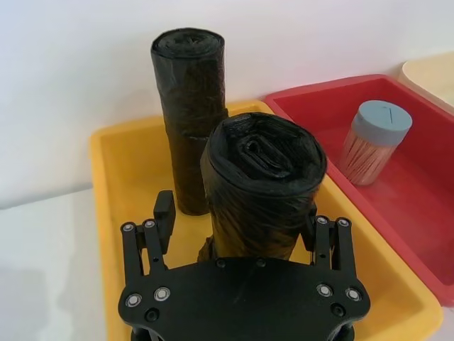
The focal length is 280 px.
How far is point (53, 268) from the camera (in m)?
0.248
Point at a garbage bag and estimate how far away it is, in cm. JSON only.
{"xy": [186, 55], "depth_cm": 17.2}
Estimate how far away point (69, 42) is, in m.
0.222
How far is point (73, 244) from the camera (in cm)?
26.6
